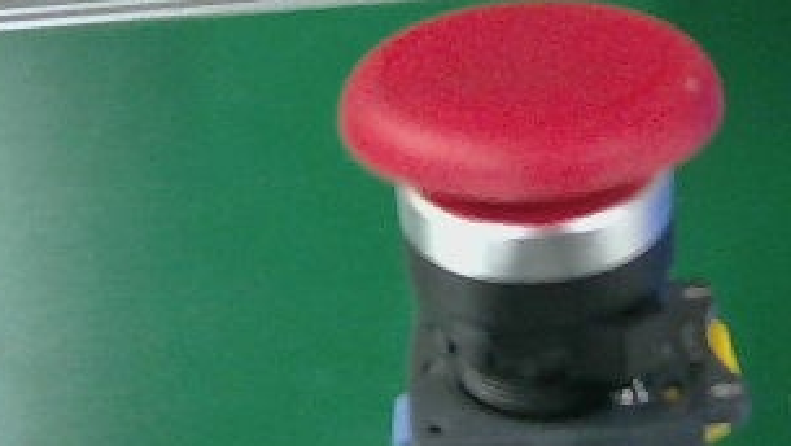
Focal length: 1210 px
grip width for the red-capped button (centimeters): 4.4
